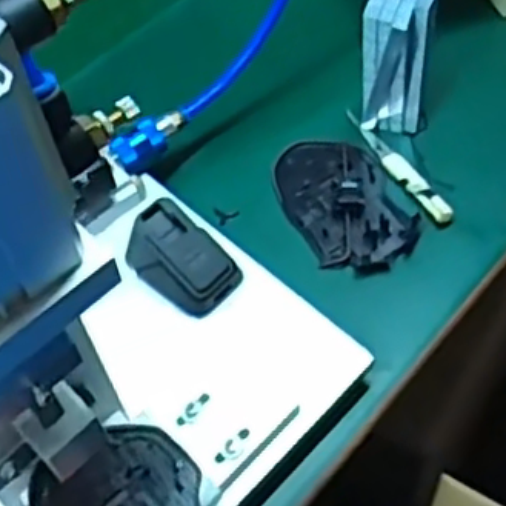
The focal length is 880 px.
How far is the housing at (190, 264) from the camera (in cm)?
51.9
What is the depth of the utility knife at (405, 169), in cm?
61.2
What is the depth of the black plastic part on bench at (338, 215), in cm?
59.3
